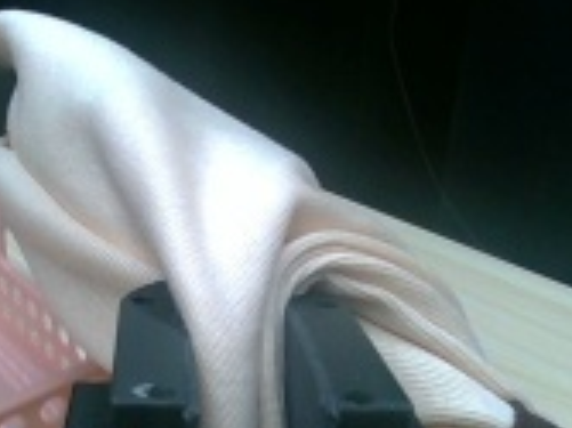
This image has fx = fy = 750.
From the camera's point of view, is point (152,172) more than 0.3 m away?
No.
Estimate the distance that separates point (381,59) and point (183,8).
Approximately 0.45 m.
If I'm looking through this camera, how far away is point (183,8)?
Approximately 1.31 m.
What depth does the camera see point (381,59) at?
Approximately 1.57 m.
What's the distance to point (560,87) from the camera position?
Approximately 1.52 m.
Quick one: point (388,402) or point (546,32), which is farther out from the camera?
Point (546,32).
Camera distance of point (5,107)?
Approximately 0.16 m.
